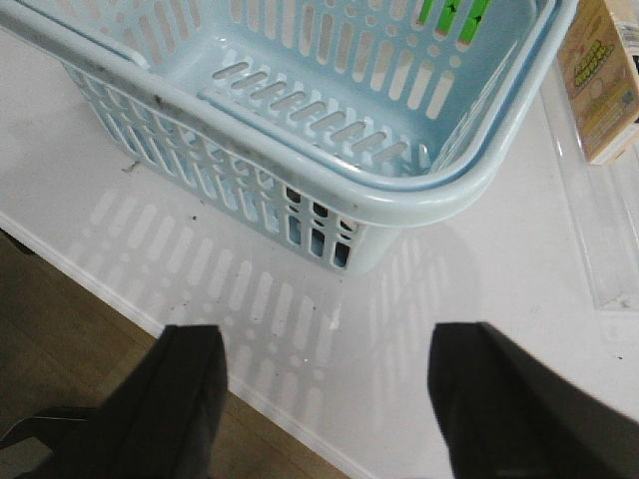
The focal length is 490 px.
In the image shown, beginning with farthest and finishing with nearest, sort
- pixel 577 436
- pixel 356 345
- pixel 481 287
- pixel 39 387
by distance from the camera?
1. pixel 39 387
2. pixel 481 287
3. pixel 356 345
4. pixel 577 436

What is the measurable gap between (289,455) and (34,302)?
688 millimetres

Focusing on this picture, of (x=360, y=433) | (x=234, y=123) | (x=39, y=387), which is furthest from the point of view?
(x=39, y=387)

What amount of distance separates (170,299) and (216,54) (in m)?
0.250

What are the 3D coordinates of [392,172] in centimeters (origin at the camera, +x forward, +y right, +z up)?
(43.9, 6.8, 5.0)

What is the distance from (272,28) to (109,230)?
0.770ft

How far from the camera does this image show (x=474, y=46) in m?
0.365

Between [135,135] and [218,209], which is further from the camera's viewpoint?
[218,209]

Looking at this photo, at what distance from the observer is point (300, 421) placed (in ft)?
1.150

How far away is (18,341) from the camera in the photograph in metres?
1.123

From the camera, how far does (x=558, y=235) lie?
0.432 metres

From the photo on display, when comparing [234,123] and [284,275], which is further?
[284,275]

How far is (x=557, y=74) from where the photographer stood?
512 mm

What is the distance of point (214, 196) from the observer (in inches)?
15.56

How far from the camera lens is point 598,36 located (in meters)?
0.448

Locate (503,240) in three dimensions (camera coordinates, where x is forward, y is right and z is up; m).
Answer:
(0.426, 0.161, -0.011)

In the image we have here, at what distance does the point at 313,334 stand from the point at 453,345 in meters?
0.284

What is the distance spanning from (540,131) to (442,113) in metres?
0.125

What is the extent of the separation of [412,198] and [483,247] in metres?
0.227

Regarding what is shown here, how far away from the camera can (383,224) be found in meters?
0.229

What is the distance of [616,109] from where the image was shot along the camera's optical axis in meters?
0.422

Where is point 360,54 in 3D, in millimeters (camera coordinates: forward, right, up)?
(445, 40, 156)
